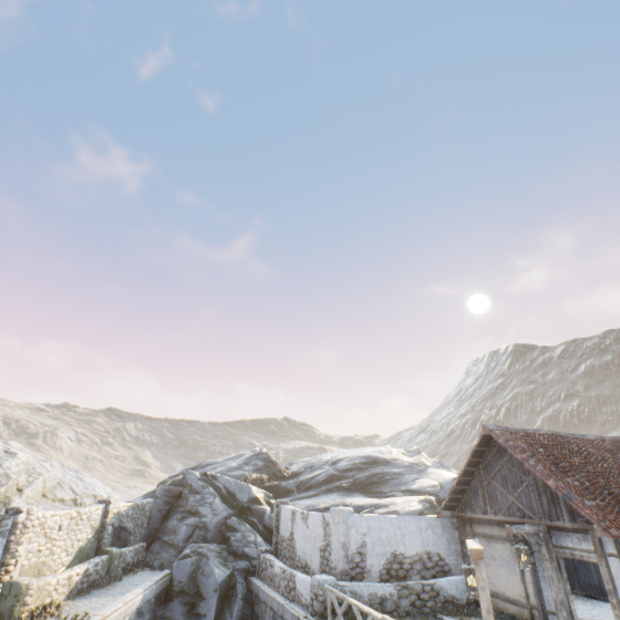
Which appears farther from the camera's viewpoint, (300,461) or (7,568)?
(300,461)

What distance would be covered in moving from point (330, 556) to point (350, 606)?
1.66m

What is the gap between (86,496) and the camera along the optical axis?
74.7 ft

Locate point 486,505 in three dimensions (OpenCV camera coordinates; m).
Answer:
(6.37, 7.12, 13.05)

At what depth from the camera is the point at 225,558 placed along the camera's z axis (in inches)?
682

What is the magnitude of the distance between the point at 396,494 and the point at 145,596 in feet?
55.1

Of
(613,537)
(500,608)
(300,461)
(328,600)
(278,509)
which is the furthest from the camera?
(300,461)

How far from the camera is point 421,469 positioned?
28.5m

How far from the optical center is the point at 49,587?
12.1 m

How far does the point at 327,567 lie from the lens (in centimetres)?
1333

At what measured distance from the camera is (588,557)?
10292mm

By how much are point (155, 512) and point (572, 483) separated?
20.8 meters

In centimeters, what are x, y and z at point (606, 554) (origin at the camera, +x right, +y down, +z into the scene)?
(809, 671, 996)

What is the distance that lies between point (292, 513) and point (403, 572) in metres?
5.56

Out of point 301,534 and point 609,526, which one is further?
point 301,534

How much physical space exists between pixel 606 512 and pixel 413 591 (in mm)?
6797

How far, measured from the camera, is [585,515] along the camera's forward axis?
32.1 feet

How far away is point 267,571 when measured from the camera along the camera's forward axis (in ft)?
51.8

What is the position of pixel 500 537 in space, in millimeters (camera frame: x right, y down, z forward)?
(6650, 7994, 12598)

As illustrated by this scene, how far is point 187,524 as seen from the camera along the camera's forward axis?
731 inches

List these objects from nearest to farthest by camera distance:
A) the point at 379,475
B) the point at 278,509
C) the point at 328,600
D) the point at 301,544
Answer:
the point at 328,600, the point at 301,544, the point at 278,509, the point at 379,475

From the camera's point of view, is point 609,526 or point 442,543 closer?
point 609,526

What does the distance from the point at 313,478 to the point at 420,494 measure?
8099 millimetres
